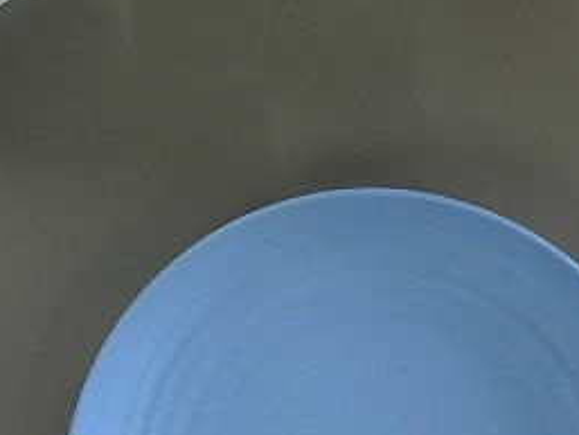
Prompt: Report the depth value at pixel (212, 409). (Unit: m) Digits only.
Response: 0.407

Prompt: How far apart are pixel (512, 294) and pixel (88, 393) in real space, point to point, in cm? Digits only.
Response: 15.9

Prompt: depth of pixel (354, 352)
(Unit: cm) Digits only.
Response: 40.0

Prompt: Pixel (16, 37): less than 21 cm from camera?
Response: No.

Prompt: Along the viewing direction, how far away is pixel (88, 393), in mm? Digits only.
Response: 394

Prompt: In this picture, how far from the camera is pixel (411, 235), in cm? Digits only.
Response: 38.9

